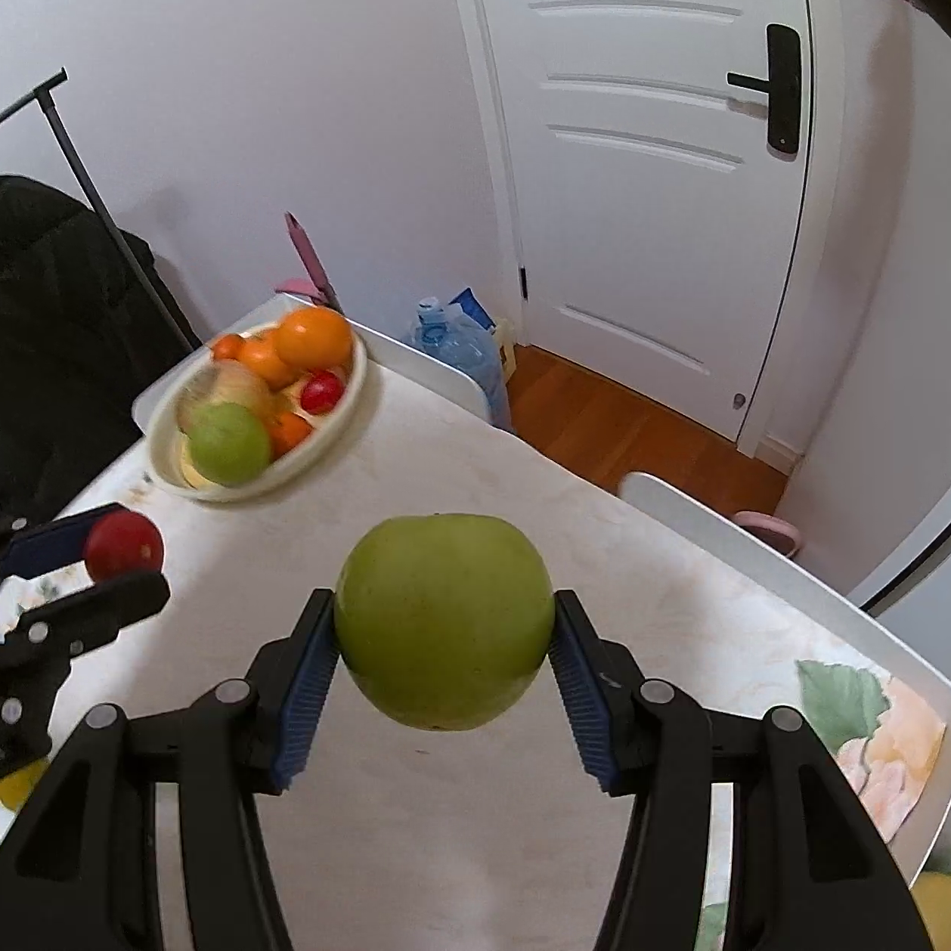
Imagine wiping the image blank with a sideways stroke beginning at the right border. Does the tomato at (122, 543) vanish ahead of the centre point?
Answer: no
To get the orange at (315, 335) out of the picture by the shortest sideways route, do I slide it left or right?
Answer: left
Would the green apple at (441, 601) have a bigger row number than the orange at (315, 335) in an image array where row 0 is the top?
Answer: yes
If each object's y is its pixel distance from the top edge of the image, which is farther from zero, the green apple at (441, 601) or the orange at (315, 335)?
Answer: the green apple
If the only one of the orange at (315, 335) and the tomato at (122, 543) left unmoved is the one nearest the lens, is the tomato at (122, 543) left unmoved?
Answer: yes
Is less or more of the tomato at (122, 543) found on the photo's left half than on its right half?
Answer: more
